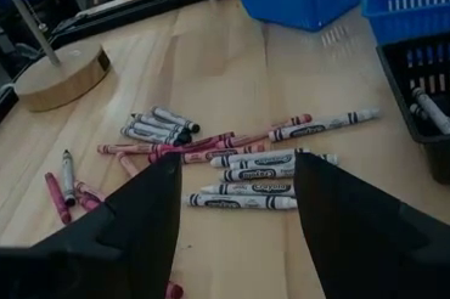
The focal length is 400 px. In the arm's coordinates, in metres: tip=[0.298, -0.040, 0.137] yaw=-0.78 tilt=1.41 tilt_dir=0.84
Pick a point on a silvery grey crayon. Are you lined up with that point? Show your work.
Silvery grey crayon: pixel (198, 199)
Where the gripper would land if lowered straight down: below the picture
Error right in the picture ≈ -0.059 m
Error up in the picture ≈ 0.140 m
Picture right, in the arm's axes = (cos(yaw), sin(yaw)) = (cos(-0.78), sin(-0.78)) = (0.711, -0.703)
Picture up, in the arm's axes = (-sin(yaw), cos(yaw)) = (0.703, 0.711)
Move = error right × picture right + error up × picture up = -0.059 × (0.711, -0.703) + 0.140 × (0.703, 0.711) = (0.056, 0.141) m
Target = tip + move = (0.298, -0.040) + (0.056, 0.141) = (0.354, 0.101) m
Length of the move = √(0.056² + 0.141²) = 0.152 m
Lined up (within 0.02 m)? 0.152 ≥ 0.02, so no
